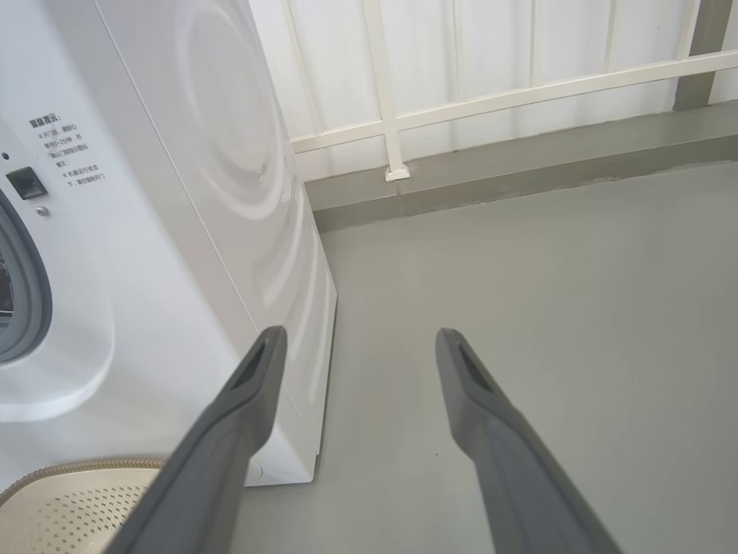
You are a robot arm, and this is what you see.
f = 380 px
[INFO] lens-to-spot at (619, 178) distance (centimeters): 97.3
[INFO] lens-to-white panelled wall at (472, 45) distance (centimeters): 96.0
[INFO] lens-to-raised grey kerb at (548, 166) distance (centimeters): 97.4
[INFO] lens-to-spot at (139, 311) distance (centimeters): 30.8
